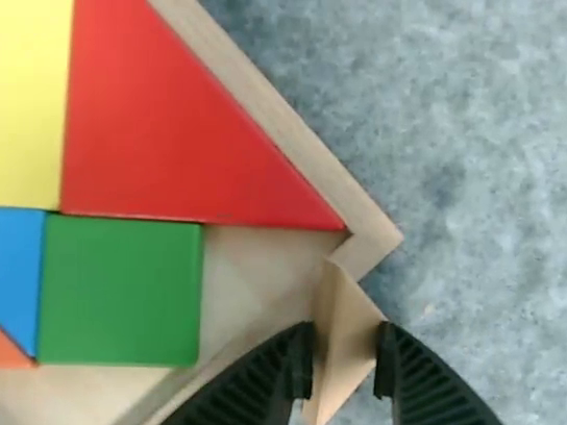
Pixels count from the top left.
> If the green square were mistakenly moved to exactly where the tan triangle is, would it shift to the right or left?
right
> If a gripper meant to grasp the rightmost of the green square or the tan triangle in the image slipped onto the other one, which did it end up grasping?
the green square
